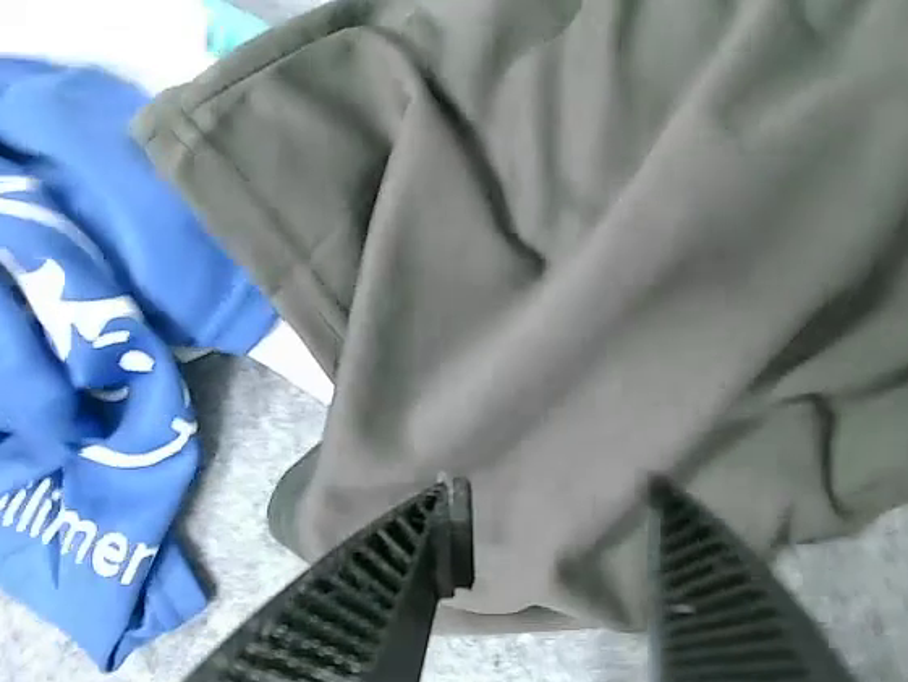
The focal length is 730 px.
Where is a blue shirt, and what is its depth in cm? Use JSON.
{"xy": [81, 342], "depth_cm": 23.3}
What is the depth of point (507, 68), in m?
0.25
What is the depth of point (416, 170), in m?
0.24
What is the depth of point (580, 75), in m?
0.24
